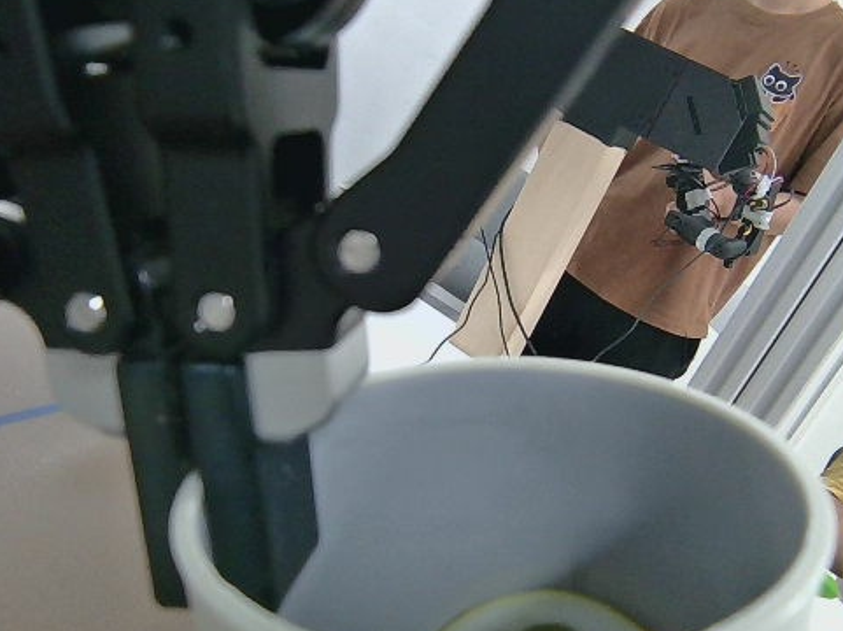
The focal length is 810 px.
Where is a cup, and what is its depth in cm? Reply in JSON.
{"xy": [479, 481], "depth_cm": 16.7}
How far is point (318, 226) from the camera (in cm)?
9.5
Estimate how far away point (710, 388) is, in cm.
53.0
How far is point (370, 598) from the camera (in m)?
0.161
